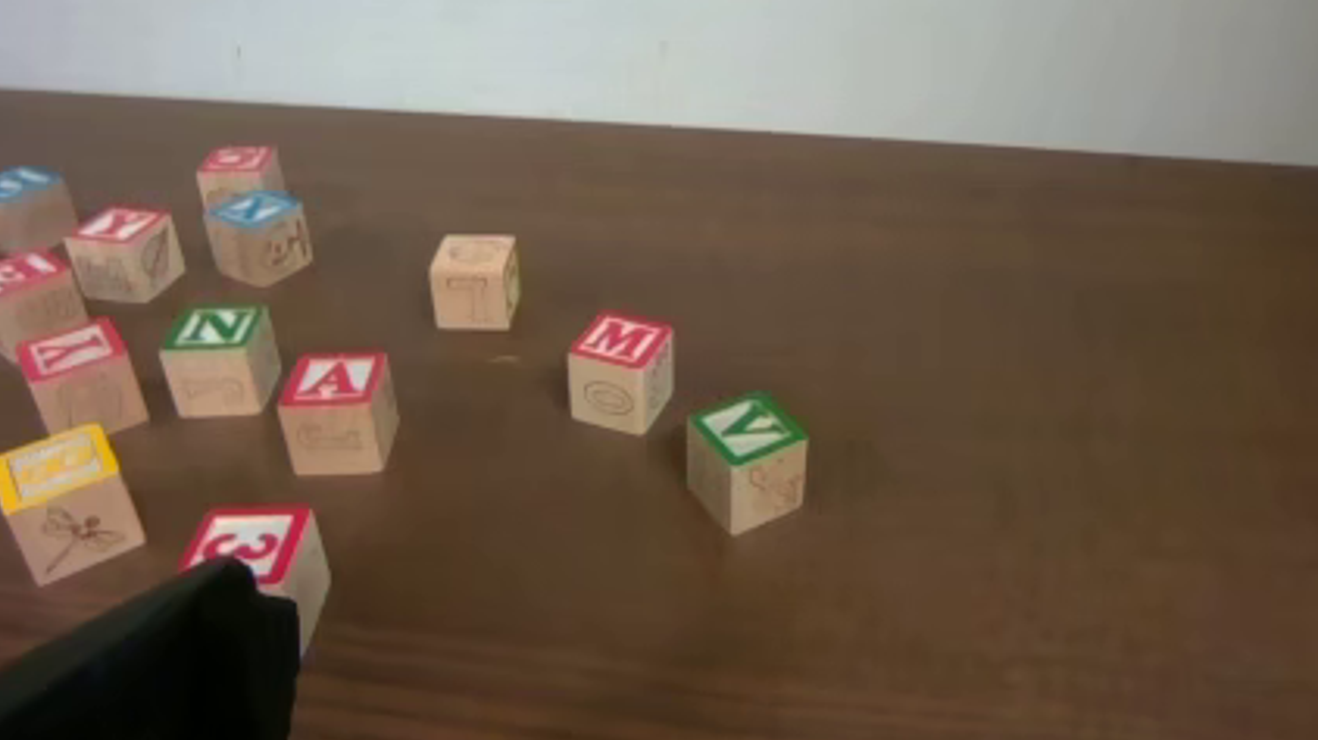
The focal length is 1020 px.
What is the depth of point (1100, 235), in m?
0.54
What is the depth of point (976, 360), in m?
0.43
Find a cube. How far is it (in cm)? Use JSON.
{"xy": [60, 488], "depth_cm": 29.9}
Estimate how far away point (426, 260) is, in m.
0.48
